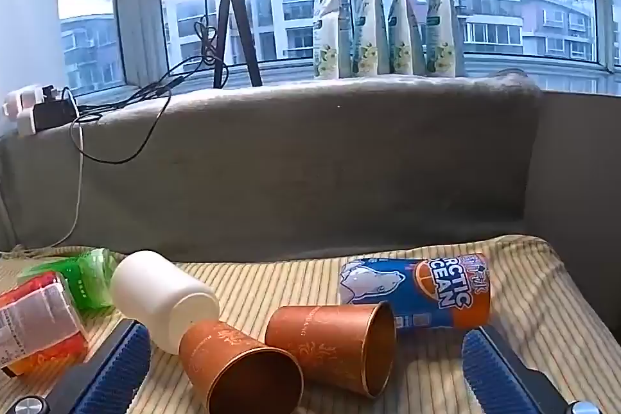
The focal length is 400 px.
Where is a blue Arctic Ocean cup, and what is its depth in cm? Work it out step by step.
Pixel: (420, 292)
Edges: (414, 258), (416, 329)
Apparent span = √((416 - 414)² + (329 - 258)²) = 71 px
Real span ≈ 5.8 cm
Depth = focal length · real span / apparent span = 400 · 5.8 / 71 = 32.7 cm
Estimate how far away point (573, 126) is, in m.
0.430
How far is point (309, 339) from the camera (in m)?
0.266
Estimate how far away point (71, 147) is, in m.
0.503
